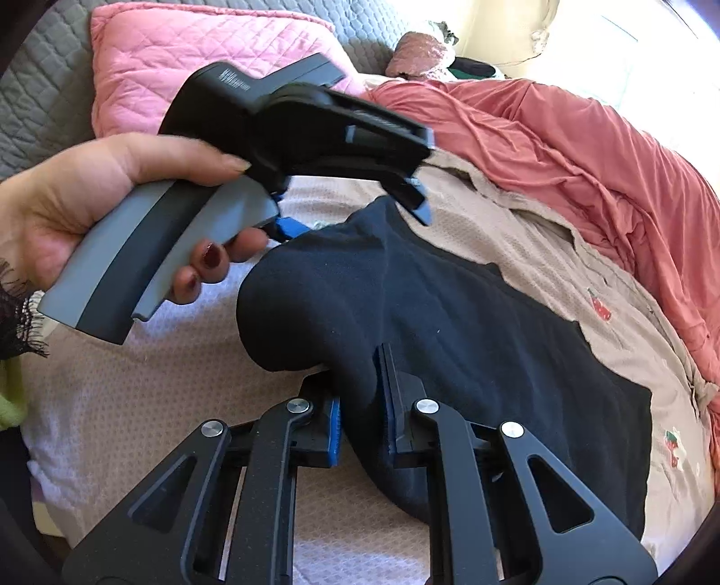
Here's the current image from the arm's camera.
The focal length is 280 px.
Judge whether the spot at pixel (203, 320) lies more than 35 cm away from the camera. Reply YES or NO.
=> NO
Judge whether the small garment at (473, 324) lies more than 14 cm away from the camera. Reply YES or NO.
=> YES
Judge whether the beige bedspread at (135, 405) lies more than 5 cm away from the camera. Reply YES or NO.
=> YES
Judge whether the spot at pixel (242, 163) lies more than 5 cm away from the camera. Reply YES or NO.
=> YES
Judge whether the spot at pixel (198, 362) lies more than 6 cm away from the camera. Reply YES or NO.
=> YES
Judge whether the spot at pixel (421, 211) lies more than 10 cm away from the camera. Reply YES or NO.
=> YES
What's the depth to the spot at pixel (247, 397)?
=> ~14.1 cm
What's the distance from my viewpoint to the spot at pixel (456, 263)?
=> ~23.9 cm
